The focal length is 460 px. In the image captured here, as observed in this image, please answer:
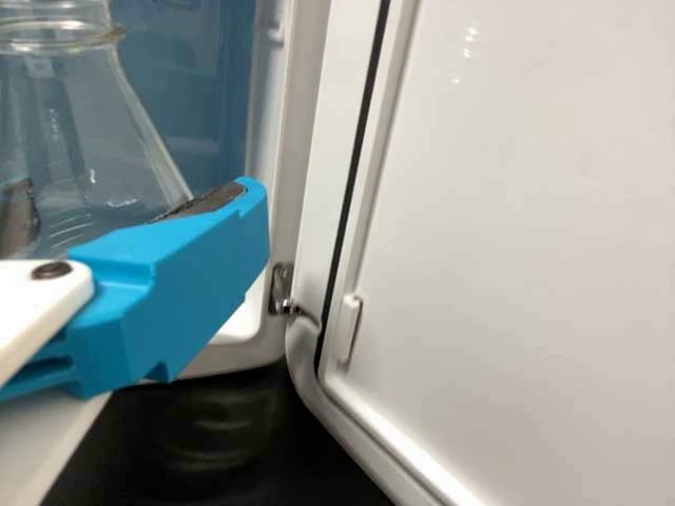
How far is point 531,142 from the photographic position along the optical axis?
0.141 m

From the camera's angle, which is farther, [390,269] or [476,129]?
[390,269]

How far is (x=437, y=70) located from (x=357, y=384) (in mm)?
143

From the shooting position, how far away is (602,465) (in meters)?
0.142

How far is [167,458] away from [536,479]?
16.0 centimetres

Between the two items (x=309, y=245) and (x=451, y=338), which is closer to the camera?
(x=451, y=338)

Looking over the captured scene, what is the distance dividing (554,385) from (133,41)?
1.206ft

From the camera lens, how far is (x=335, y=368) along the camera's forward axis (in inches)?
9.03

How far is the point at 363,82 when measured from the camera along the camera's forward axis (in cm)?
18.1

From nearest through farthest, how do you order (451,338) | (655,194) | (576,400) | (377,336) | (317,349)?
(655,194) < (576,400) < (451,338) < (377,336) < (317,349)

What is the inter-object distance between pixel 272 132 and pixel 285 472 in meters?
0.165

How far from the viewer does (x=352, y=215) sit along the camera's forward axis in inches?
7.74

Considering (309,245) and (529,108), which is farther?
(309,245)

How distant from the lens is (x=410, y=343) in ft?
0.628

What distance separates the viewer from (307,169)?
22.0cm

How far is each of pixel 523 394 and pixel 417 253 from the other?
62 millimetres

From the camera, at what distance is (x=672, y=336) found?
0.403ft

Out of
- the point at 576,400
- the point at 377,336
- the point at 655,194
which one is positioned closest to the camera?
the point at 655,194

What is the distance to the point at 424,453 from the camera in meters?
0.196

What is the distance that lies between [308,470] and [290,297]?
85 millimetres

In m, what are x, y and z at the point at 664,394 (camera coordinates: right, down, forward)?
(0.090, 0.039, 0.127)

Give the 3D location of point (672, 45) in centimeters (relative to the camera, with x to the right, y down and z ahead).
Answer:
(8.2, -5.1, 11.2)

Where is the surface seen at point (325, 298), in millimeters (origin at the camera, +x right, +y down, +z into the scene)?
(-4, 22, 222)
